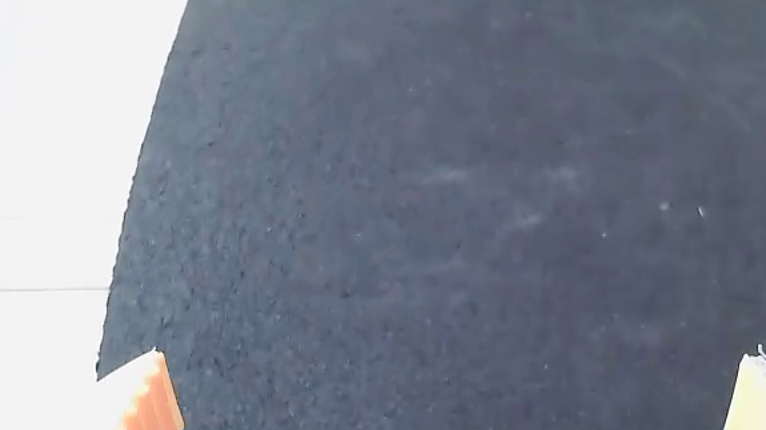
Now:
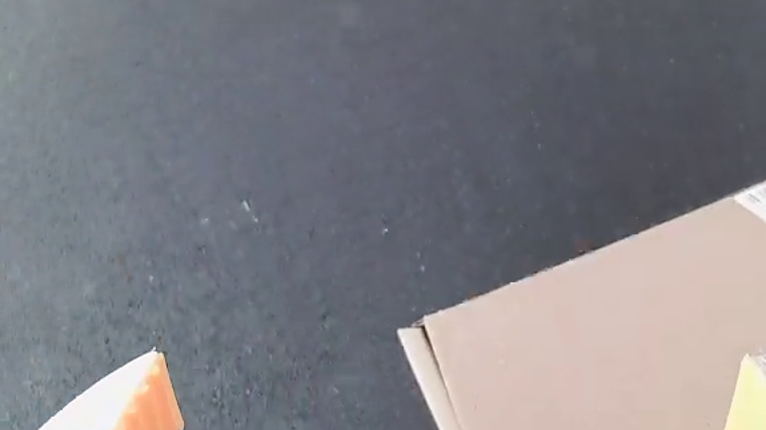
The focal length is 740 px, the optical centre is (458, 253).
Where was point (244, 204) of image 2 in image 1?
[699, 210]
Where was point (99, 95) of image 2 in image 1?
[563, 64]
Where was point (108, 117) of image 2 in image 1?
[573, 87]
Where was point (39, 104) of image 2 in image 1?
[491, 42]
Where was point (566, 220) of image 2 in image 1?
out of view
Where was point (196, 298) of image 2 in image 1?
[644, 265]
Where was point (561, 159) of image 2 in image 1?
out of view
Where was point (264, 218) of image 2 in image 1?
[712, 226]
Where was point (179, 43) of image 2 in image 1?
[646, 58]
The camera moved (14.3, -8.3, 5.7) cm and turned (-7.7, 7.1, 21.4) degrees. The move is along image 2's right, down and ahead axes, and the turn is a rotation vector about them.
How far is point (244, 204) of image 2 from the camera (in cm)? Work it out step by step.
In image 1: (699, 210)
Lens distortion: too large to triangulate
Depth ~ 30.1 cm
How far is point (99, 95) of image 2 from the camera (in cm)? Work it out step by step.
In image 1: (563, 64)
Lens distortion: too large to triangulate
Depth ~ 32.9 cm
